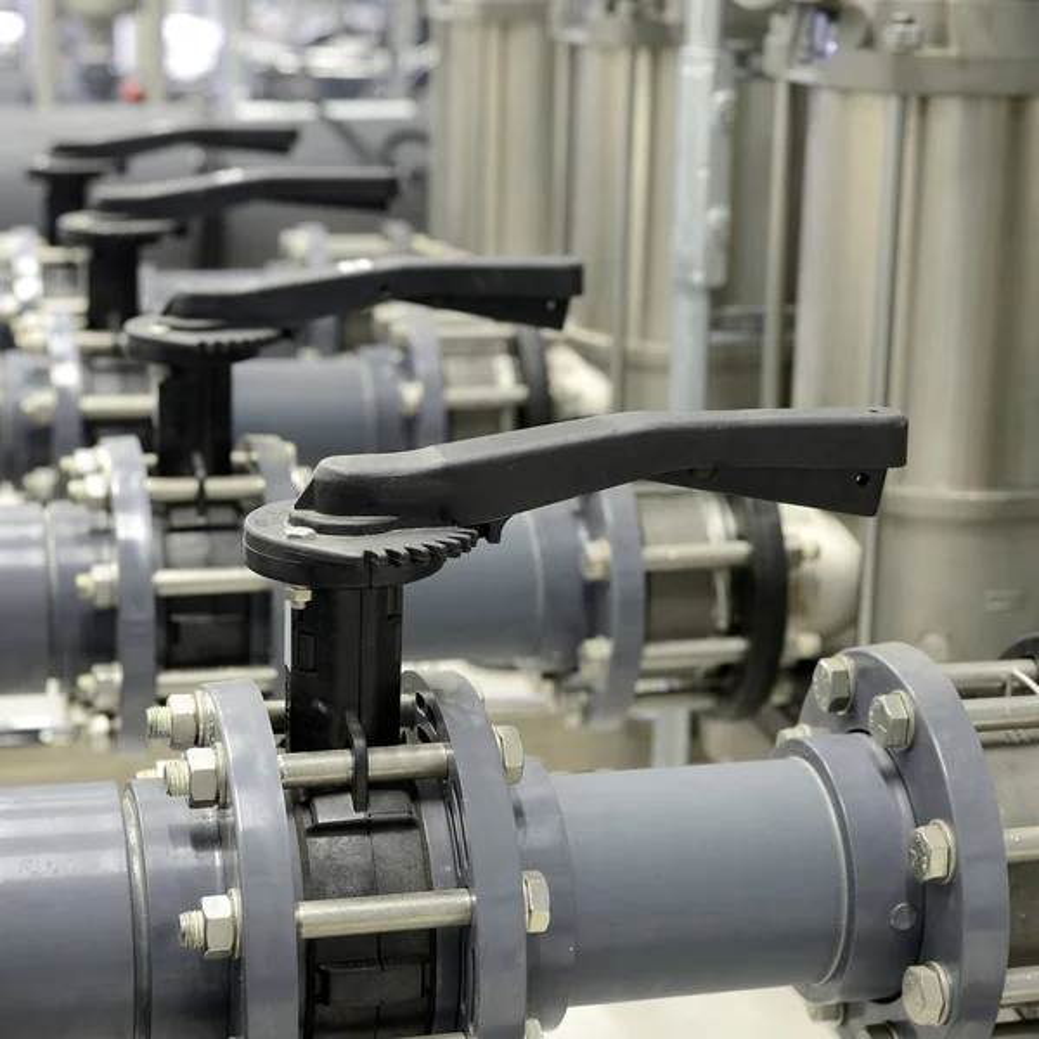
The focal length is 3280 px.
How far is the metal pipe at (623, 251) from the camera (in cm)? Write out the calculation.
Opposite edges: (630, 46), (616, 409)
Physical size: about 31.4 cm
Size in pixels = sqrt((630 - 616)^2 + (409 - 46)^2) = 363 px
Distance = focal length * physical size / size in pixels = 3280 * 31.4 / 363 = 283.7 cm
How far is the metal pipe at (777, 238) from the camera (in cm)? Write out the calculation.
Opposite edges: (784, 73), (769, 406)
Physical size: about 24.4 cm
Size in pixels = sqrt((784 - 769)^2 + (406 - 73)^2) = 333 px
Distance = focal length * physical size / size in pixels = 3280 * 24.4 / 333 = 240.3 cm
